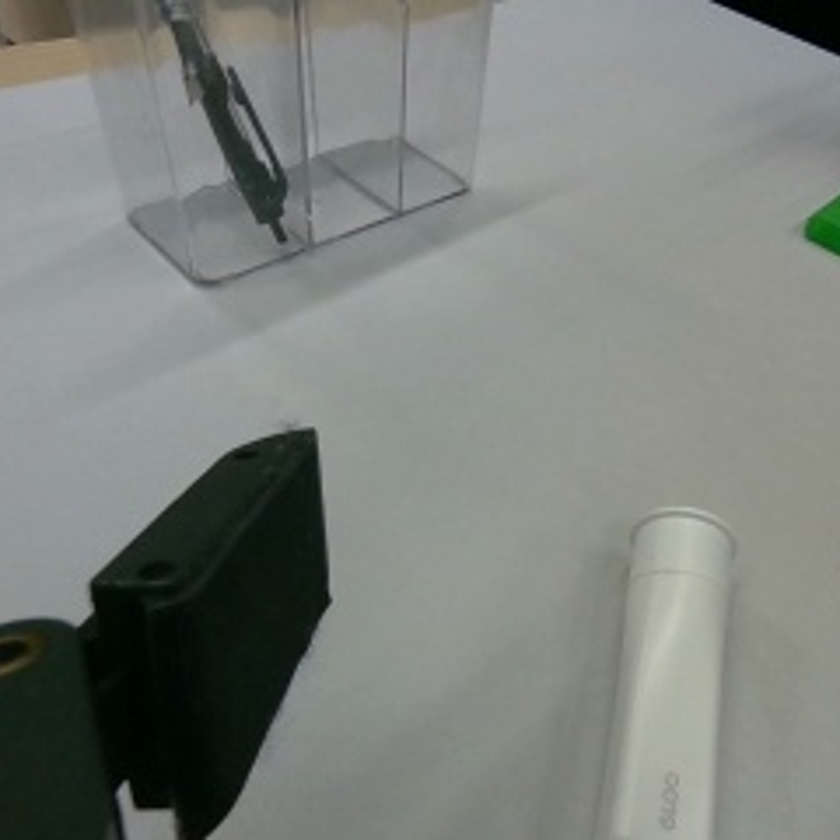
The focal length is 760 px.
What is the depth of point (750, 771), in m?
0.166
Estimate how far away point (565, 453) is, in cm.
22.6
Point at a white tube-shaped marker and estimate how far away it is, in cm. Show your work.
Pixel: (670, 698)
Edges: (621, 671), (719, 679)
Size in the image = √((719 − 621)² + (679 − 671)²) = 98 px
Actual size ≈ 2.1 cm
Distance = focal length × actual size / size in the image = 760 × 2.1 / 98 = 16.3 cm
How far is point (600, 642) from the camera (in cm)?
18.4
